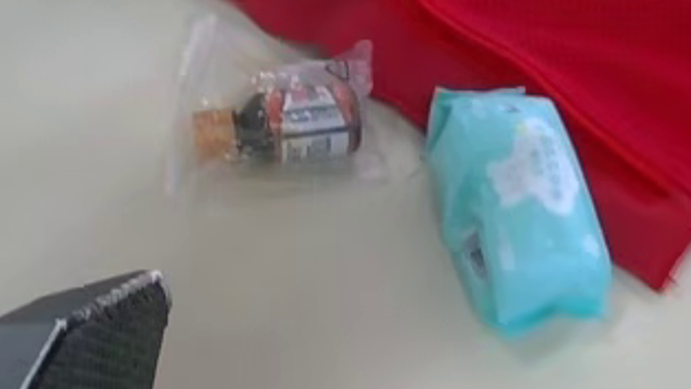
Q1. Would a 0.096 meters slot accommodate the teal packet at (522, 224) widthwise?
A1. Yep

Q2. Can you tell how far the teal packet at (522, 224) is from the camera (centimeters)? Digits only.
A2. 28.5

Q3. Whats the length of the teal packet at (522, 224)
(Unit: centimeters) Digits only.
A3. 8.3

